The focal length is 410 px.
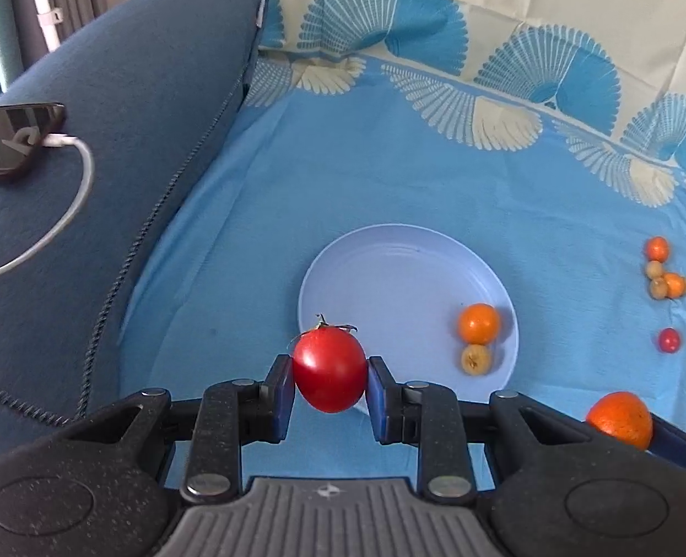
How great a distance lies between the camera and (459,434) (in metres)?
0.078

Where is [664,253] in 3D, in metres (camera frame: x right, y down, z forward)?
(0.429, -0.030, 0.421)

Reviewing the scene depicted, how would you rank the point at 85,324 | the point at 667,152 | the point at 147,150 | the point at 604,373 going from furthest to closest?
the point at 667,152 > the point at 604,373 > the point at 147,150 > the point at 85,324

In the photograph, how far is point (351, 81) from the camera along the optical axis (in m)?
0.533

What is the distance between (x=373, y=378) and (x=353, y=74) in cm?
52.5

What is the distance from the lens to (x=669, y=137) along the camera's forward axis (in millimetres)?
537

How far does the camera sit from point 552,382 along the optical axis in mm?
337

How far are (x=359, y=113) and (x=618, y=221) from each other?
15.15 inches

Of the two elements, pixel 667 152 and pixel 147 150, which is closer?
pixel 147 150

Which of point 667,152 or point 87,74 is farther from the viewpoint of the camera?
point 667,152

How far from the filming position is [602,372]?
346 millimetres

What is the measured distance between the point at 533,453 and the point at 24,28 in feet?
2.857

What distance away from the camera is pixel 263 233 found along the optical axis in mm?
388

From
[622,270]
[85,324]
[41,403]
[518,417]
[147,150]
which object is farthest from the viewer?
[622,270]

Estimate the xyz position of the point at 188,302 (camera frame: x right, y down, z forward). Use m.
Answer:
(-0.133, 0.021, 0.336)

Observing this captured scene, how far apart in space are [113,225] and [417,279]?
0.266 m

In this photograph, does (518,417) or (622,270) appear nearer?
(518,417)

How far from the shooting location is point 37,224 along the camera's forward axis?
200 millimetres

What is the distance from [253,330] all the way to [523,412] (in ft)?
0.889

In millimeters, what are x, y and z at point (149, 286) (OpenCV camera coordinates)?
(-171, 8, 333)

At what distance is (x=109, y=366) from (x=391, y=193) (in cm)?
32.7

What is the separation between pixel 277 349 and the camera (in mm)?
326

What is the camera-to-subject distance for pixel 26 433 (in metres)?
0.179
